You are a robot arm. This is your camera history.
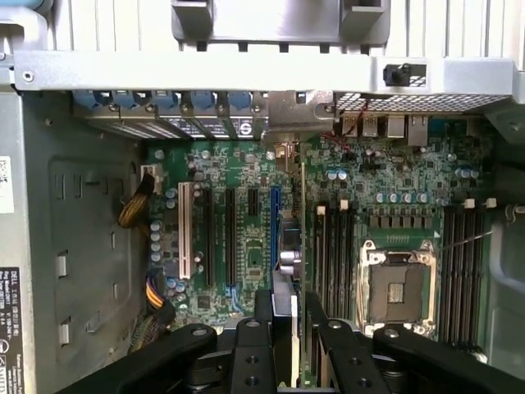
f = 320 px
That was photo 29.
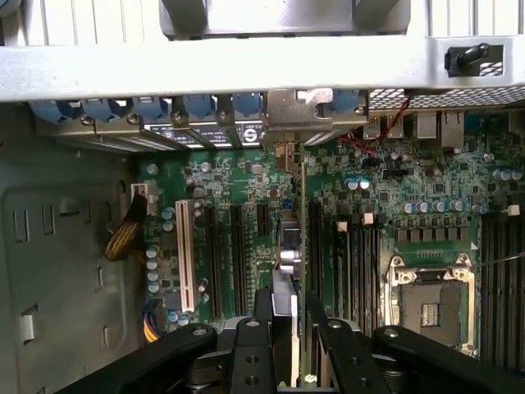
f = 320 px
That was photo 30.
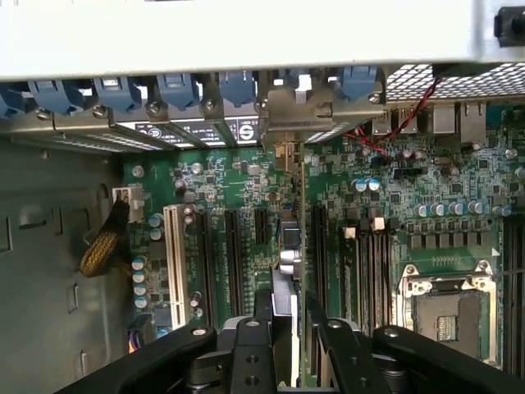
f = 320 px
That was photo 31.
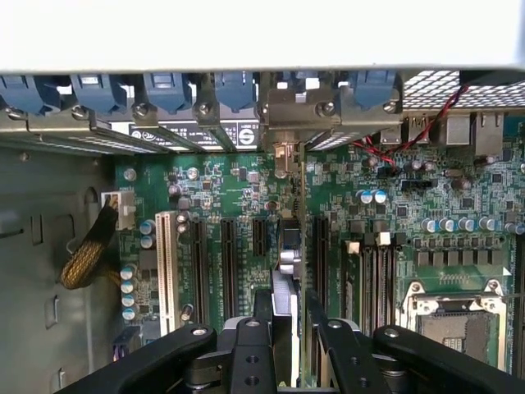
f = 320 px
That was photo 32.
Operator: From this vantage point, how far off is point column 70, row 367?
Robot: 171mm
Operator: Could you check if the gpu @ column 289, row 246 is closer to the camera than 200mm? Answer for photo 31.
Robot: yes
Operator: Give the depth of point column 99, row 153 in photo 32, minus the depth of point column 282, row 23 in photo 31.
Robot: 118mm
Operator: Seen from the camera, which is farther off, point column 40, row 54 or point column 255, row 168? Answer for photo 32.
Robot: point column 255, row 168
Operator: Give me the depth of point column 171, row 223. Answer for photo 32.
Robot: 208mm
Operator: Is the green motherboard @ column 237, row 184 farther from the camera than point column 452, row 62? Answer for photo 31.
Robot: yes
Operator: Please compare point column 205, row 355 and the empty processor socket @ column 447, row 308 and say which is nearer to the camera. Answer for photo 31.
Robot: point column 205, row 355
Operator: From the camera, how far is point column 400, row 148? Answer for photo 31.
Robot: 230mm
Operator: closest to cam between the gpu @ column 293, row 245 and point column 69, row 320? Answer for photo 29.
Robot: the gpu @ column 293, row 245
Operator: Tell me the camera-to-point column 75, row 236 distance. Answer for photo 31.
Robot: 178mm
